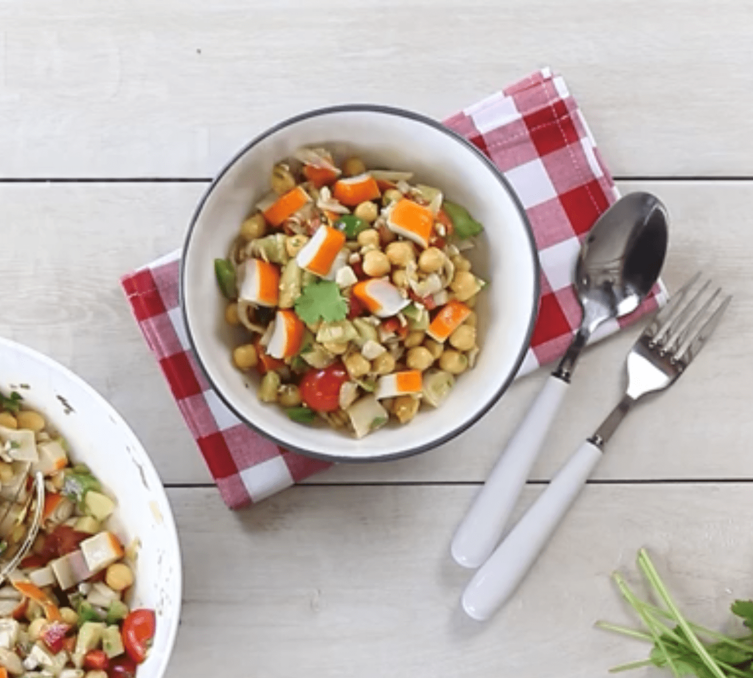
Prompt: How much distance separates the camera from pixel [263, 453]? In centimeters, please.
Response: The distance from the camera to pixel [263, 453] is 85.5 cm.

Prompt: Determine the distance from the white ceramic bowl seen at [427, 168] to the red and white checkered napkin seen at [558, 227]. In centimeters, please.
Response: Taking depth into account, the white ceramic bowl seen at [427, 168] and the red and white checkered napkin seen at [558, 227] are 8.3 cm apart.

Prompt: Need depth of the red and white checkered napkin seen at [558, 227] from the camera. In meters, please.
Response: The red and white checkered napkin seen at [558, 227] has a depth from the camera of 0.870 m.

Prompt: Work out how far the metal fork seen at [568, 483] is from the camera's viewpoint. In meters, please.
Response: The z-distance from the camera to the metal fork seen at [568, 483] is 0.857 m.

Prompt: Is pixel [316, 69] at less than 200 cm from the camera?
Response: Yes.

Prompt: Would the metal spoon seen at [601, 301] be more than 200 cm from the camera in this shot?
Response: No.

